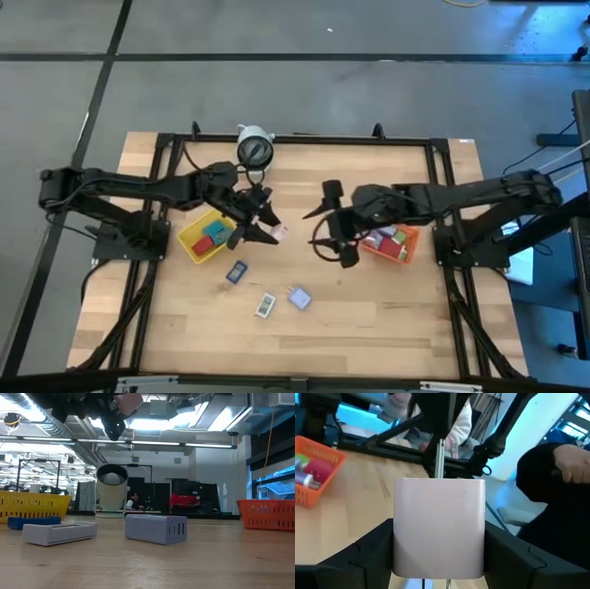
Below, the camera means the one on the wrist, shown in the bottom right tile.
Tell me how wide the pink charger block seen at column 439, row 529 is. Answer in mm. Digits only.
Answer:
41
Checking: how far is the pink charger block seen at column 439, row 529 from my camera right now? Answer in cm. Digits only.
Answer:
8.8
